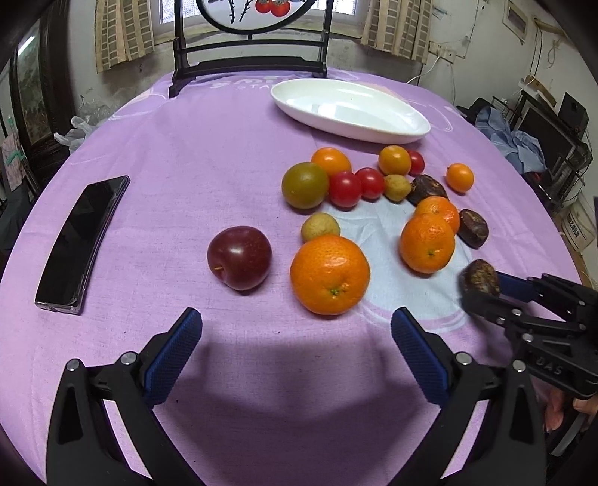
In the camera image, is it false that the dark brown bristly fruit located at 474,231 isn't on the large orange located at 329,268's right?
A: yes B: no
A: yes
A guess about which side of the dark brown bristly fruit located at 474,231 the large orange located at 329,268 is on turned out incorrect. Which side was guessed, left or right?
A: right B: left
A: right
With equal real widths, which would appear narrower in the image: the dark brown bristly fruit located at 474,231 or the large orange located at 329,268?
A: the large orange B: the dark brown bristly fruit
B: the dark brown bristly fruit
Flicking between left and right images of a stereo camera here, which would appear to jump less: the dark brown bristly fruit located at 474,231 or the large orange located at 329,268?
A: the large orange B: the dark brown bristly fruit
B: the dark brown bristly fruit
